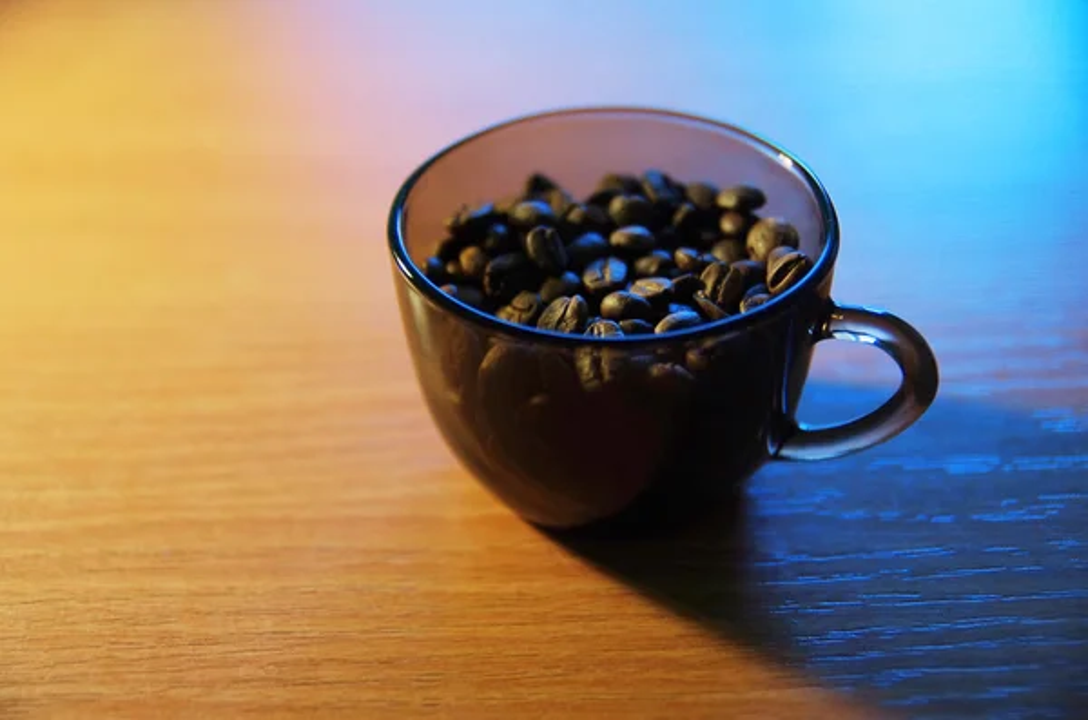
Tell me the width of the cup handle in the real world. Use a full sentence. The width of the cup handle is 30 mm.
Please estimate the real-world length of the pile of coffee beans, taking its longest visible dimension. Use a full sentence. The estimate for the length of the pile of coffee beans is 82 mm.
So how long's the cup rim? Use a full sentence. Based on the photo, the length of the cup rim is estimated at 84 mm.
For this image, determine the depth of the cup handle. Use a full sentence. In this image, the depth of the cup handle is roughly 317 mm.
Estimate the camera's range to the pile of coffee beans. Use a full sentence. Relative to the camera, the pile of coffee beans sits at a depth of 350 mm.
